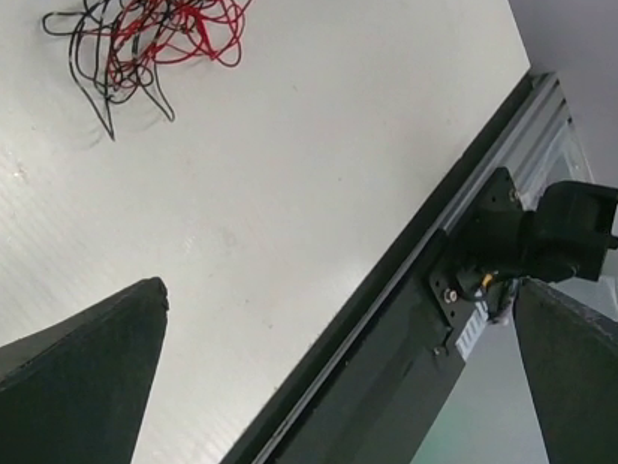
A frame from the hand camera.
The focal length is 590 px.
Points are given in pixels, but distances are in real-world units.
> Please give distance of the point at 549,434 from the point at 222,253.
Approximately 31.0 centimeters
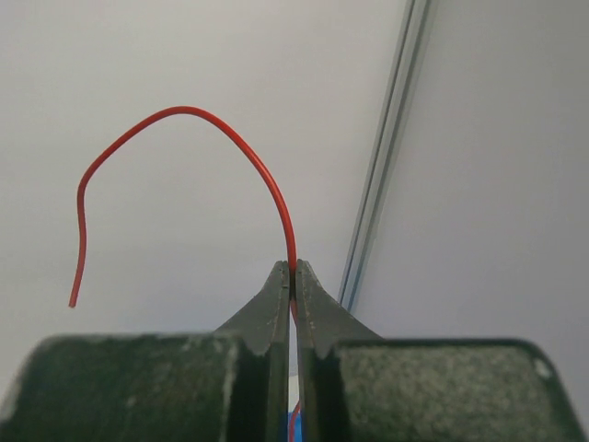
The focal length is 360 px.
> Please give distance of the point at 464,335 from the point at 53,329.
Approximately 64.5 centimeters
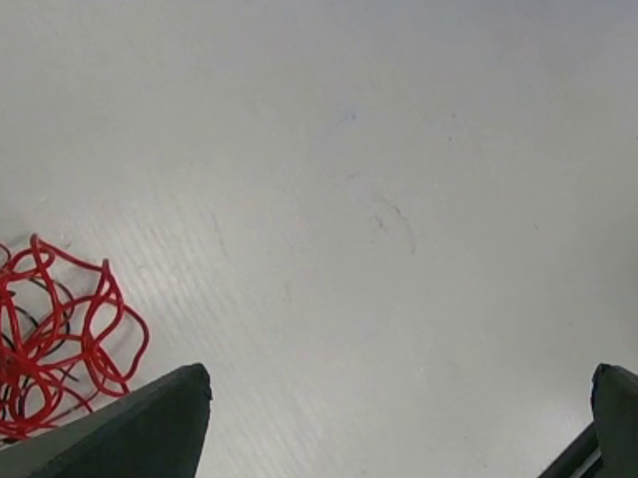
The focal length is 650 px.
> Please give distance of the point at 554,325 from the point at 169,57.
Approximately 33.0 centimeters
